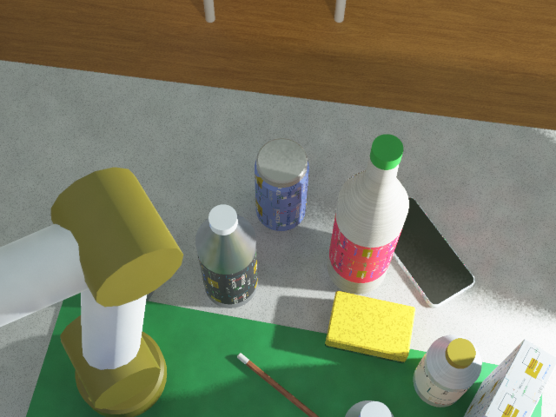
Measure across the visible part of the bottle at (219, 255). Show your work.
Actual span ~ 6.5 cm
Endpoints: (198, 257), (256, 254)
Span in pixels = sqrt((256 - 198)**2 + (257 - 254)**2) = 58 px
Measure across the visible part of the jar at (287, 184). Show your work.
Actual span ~ 6.1 cm
Endpoints: (255, 184), (307, 184)
Span in pixels = 307 - 255 = 52 px
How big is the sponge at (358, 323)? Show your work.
Actual span ~ 9.8 cm
Endpoints: (330, 318), (411, 335)
Span in pixels = sqrt((411 - 330)**2 + (335 - 318)**2) = 83 px
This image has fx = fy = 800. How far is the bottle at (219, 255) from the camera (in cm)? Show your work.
Depth = focal length * actual span / span in pixels = 800 * 6.5 / 58 = 89.7 cm
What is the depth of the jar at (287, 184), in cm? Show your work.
Depth = focal length * actual span / span in pixels = 800 * 6.1 / 52 = 93.8 cm
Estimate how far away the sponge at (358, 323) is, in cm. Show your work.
Depth = focal length * actual span / span in pixels = 800 * 9.8 / 83 = 94.5 cm
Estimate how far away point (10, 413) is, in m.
0.94
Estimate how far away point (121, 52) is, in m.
2.31
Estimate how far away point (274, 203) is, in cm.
97.1
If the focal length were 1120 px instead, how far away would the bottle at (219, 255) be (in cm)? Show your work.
Depth = focal length * actual span / span in pixels = 1120 * 6.5 / 58 = 125.5 cm
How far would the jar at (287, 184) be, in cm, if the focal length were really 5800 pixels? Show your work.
Depth = focal length * actual span / span in pixels = 5800 * 6.1 / 52 = 680.4 cm
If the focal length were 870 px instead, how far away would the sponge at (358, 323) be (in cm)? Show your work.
Depth = focal length * actual span / span in pixels = 870 * 9.8 / 83 = 102.7 cm
